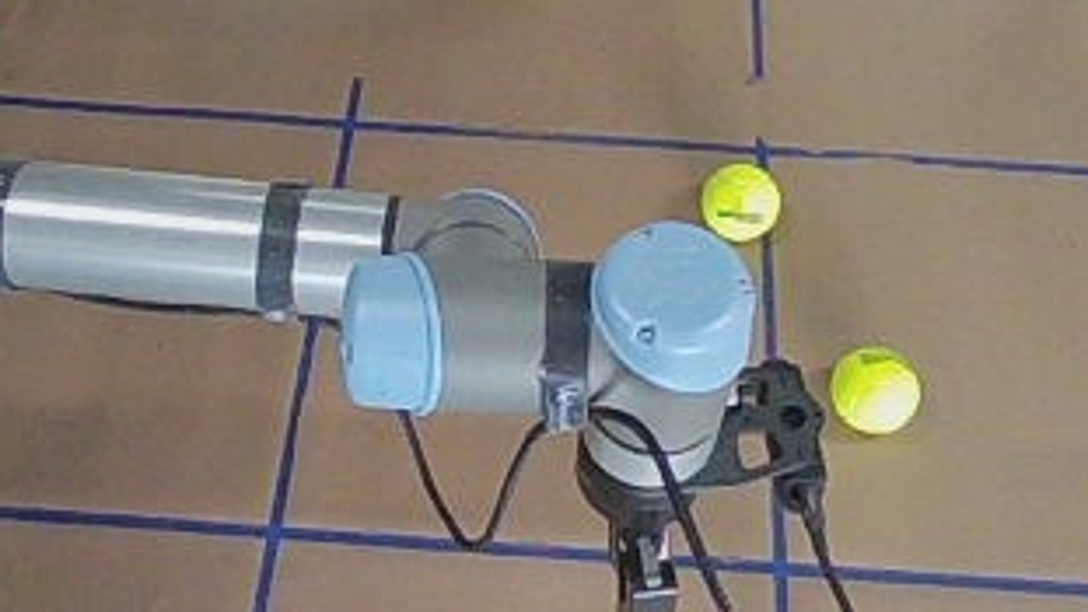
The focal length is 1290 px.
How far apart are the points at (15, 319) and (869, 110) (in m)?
0.818
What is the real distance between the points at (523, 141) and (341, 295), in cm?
52.6
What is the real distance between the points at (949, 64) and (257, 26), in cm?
70.4
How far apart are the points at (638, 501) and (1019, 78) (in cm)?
78.0
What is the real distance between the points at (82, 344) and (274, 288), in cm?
46.5
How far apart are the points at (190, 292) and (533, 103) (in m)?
0.585
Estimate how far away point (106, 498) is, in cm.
103.9
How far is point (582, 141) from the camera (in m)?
1.240
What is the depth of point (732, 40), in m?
1.314
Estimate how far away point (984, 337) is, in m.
1.122
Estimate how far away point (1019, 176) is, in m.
1.224
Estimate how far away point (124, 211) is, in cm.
72.5
